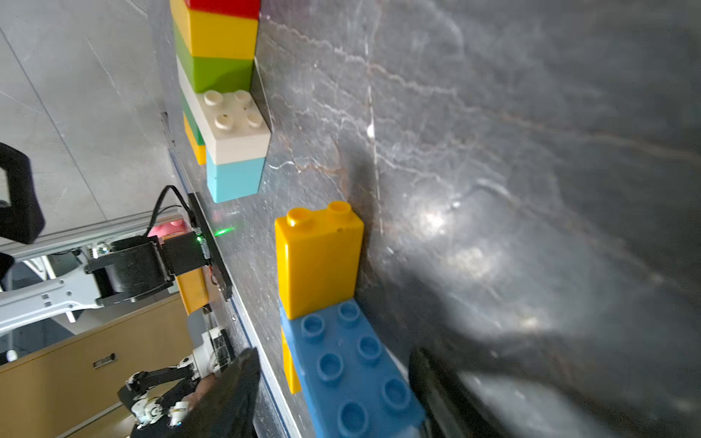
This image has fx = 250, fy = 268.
The lateral move that lines the hand up with the blue brick seen at (364, 349) is 1.0 centimetres right.
The depth at the blue brick seen at (364, 349) is 9.5 centimetres.
